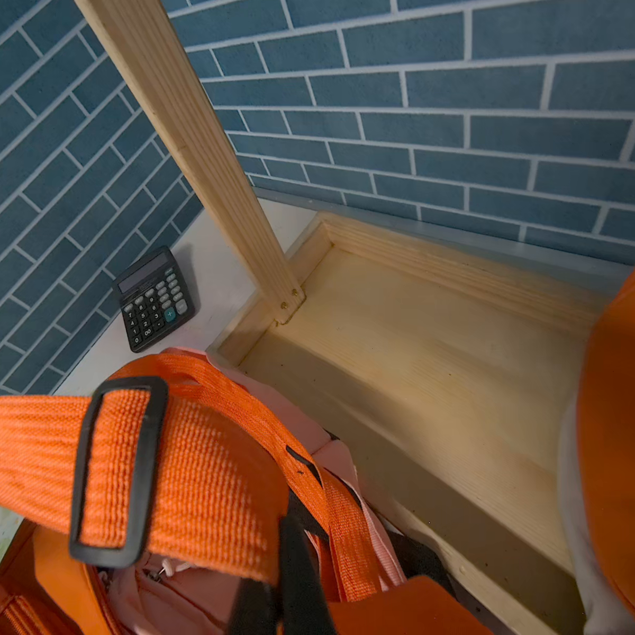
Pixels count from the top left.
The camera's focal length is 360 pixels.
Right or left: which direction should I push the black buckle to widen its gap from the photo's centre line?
Left.
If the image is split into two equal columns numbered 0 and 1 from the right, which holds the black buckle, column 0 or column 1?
Column 1.
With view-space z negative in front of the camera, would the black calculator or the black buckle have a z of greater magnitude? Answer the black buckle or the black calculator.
The black calculator.
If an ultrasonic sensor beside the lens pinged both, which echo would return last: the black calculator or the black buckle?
The black calculator.
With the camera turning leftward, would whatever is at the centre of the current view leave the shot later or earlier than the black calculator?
Earlier.
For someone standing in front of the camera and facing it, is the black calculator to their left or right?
Right.
